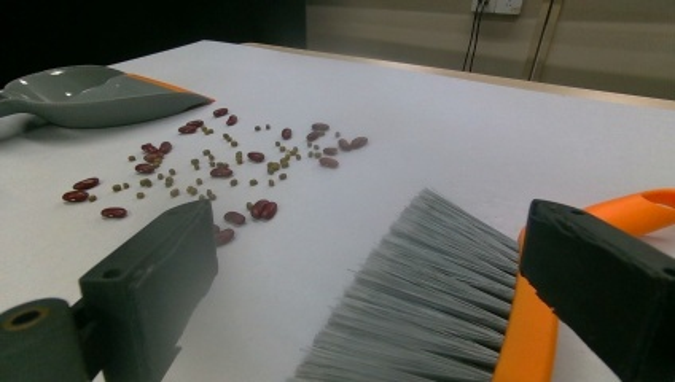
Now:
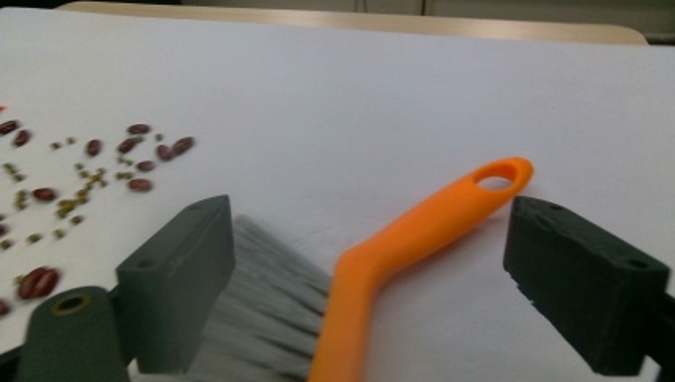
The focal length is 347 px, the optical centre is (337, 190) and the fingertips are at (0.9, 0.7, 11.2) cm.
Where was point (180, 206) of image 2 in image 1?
[365, 181]
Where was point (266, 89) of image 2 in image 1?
[421, 115]
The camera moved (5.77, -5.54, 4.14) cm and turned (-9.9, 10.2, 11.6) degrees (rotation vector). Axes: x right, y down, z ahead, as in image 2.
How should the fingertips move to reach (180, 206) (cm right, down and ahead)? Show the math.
In image 1: (365, 181)
Lens distortion: small
With the camera's turn undone = (365, 181) rotated by (9.9, -10.2, -11.6) degrees = (295, 121)
Disparity in x = 295 - 180 = 115 px
Pixels from centre = 295 - 337 = -42 px
Depth = (focal length · move right - pixels from centre · move ahead) / disparity = (347 · 5.77 - (-42) · 4.14) / 115 = (2002.19 - (-173.88)) / 115 = 2176.07 / 115 = 18.9 cm
Right of the camera = (x - centre x) · depth / focal length = (180 - 337) · 18.9 / 347 = -8.6 cm
Down from the camera = (y - centre y) · depth / focal length = (206 - 190) · 18.9 / 347 = 0.9 cm
Offset = (right, down, depth) - fingertips = (-8.6, 0.9, 18.9) - (0.9, 0.7, 11.2) = (-9.5, 0.2, 7.7) cm
Would closing now pinch that exact spot? no
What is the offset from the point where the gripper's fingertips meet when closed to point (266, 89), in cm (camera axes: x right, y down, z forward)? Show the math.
In image 1: (421, 115)
Lens distortion: small
With the camera's turn undone = (421, 115) rotated by (9.9, -10.2, -11.6) degrees = (337, 42)
Disparity in x = 337 - 266 = 71 px
Pixels from centre = 337 - 337 = 0 px
Depth = (focal length · move right - pixels from centre · move ahead) / disparity = (347 · 5.77 - 0 · 4.14) / 71 = (2002.19 - 0) / 71 = 2002.19 / 71 = 28.2 cm
Right of the camera = (x - centre x) · depth / focal length = (266 - 337) · 28.2 / 347 = -5.8 cm
Down from the camera = (y - centre y) · depth / focal length = (89 - 190) · 28.2 / 347 = -8.2 cm
Offset = (right, down, depth) - fingertips = (-5.8, -8.2, 28.2) - (0.9, 0.7, 11.2) = (-6.7, -8.9, 17.0) cm
Would closing now pinch that exact spot? no
